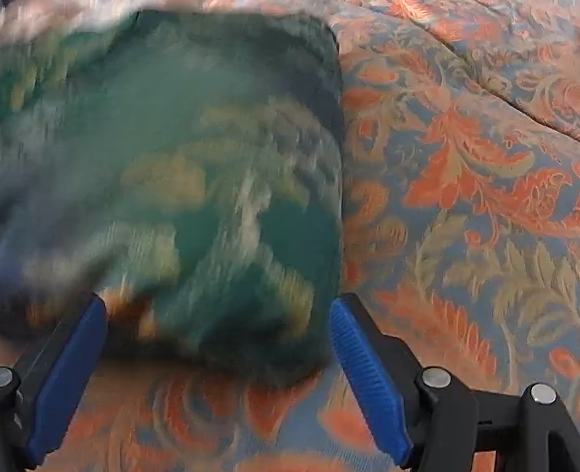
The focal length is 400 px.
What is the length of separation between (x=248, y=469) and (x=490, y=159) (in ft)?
0.871

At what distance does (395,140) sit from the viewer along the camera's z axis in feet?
1.013

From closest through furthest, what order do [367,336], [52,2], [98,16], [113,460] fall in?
[367,336]
[113,460]
[98,16]
[52,2]

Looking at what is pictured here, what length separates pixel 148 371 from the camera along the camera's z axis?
0.645 ft

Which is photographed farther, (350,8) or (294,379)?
(350,8)

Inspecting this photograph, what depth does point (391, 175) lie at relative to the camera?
0.286m

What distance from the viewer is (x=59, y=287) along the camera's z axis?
17.2 cm

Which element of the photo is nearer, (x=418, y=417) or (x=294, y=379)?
(x=418, y=417)

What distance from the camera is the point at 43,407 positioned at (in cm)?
6.5

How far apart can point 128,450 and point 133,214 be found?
0.399 feet

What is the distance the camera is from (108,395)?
0.186 m

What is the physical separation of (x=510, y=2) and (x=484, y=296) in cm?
59.2

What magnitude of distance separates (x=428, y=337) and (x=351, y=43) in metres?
0.347

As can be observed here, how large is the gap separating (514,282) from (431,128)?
153mm

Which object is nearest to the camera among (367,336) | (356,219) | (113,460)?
(367,336)

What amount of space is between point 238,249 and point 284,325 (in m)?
0.042

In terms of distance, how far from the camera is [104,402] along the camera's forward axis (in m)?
0.183

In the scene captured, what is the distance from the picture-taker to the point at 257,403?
7.30 inches

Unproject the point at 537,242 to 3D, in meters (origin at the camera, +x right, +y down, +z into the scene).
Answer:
(0.166, 0.009, 0.229)

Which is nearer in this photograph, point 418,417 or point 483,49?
point 418,417

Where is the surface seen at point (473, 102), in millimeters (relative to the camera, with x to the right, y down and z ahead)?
(177, -117, 333)

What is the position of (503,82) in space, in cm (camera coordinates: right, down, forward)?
(22.5, -14.5, 34.6)

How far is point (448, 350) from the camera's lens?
19.7 cm
